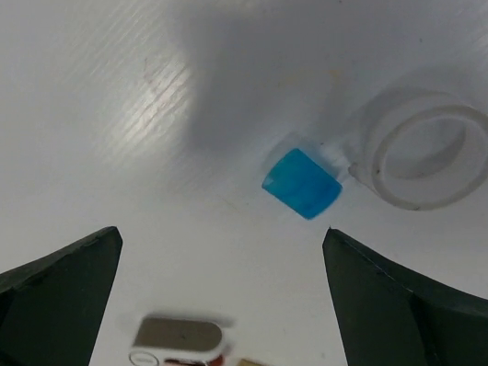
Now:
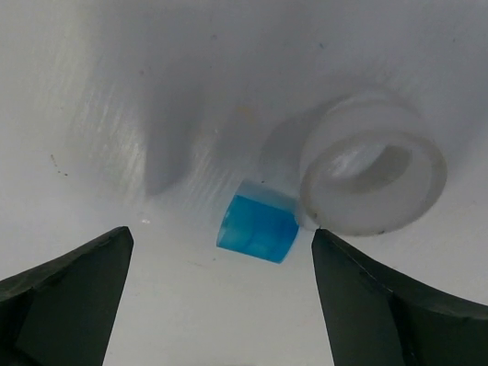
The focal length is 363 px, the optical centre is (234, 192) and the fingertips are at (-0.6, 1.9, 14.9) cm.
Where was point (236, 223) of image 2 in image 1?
[285, 174]
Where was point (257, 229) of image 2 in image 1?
[305, 182]
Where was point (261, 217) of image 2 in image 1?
[309, 175]
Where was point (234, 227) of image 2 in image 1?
[283, 176]
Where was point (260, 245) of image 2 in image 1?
[299, 198]
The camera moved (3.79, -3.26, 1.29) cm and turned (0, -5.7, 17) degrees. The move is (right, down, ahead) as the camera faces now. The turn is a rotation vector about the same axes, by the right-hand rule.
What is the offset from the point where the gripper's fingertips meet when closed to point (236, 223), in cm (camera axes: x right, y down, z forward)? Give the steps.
In image 1: (285, 174)
Lens distortion: small
Corrected for the turn = (285, 174) rotated by (0, 5.7, -17) degrees = (314, 154)
Disparity in x = 314 − 236 = 78 px
Pixels from centre = 314 − 234 = 80 px
Depth = (focal length × move right − pixels from centre × move ahead) / disparity = (363 × 3.79 − 80 × 1.29) / 78 = (1375.77 − 103.2) / 78 = 1272.57 / 78 = 16.3 cm
Right of the camera = (x − centre x) × depth / focal length = (236 − 234) × 16.3 / 363 = 0.1 cm
Down from the camera = (y − centre y) × depth / focal length = (223 − 192) × 16.3 / 363 = 1.4 cm
Offset = (right, down, depth) − fingertips = (0.1, 1.4, 16.3) − (-0.6, 1.9, 14.9) = (0.7, -0.5, 1.4) cm
If I closed now, would that point be between the fingertips? maybe
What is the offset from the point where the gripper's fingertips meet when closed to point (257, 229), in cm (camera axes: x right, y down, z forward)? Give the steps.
In image 1: (305, 182)
Lens distortion: small
Corrected for the turn = (305, 182) rotated by (0, 5.7, -17) degrees = (337, 156)
Disparity in x = 337 − 257 = 80 px
Pixels from centre = 337 − 234 = 103 px
Depth = (focal length × move right − pixels from centre × move ahead) / disparity = (363 × 3.79 − 103 × 1.29) / 80 = (1375.77 − 132.87) / 80 = 1242.9 / 80 = 15.5 cm
Right of the camera = (x − centre x) × depth / focal length = (257 − 234) × 15.5 / 363 = 1.0 cm
Down from the camera = (y − centre y) × depth / focal length = (229 − 192) × 15.5 / 363 = 1.6 cm
Offset = (right, down, depth) − fingertips = (1.0, 1.6, 15.5) − (-0.6, 1.9, 14.9) = (1.6, -0.3, 0.6) cm
If I closed now, would that point be between the fingertips? maybe
